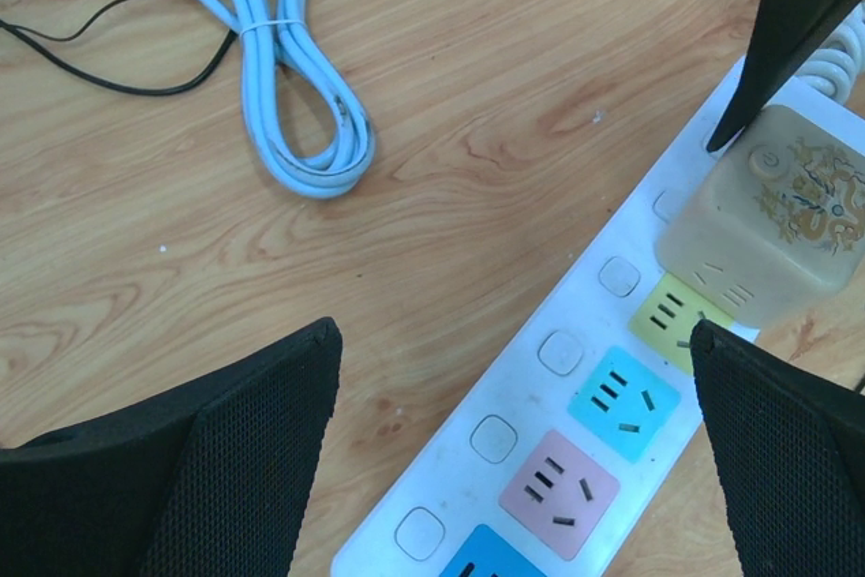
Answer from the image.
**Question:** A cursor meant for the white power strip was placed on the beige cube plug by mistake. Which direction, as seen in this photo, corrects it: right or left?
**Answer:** Left

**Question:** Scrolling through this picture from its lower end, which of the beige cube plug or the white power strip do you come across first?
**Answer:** The white power strip

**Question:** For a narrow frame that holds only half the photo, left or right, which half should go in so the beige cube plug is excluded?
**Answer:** Left

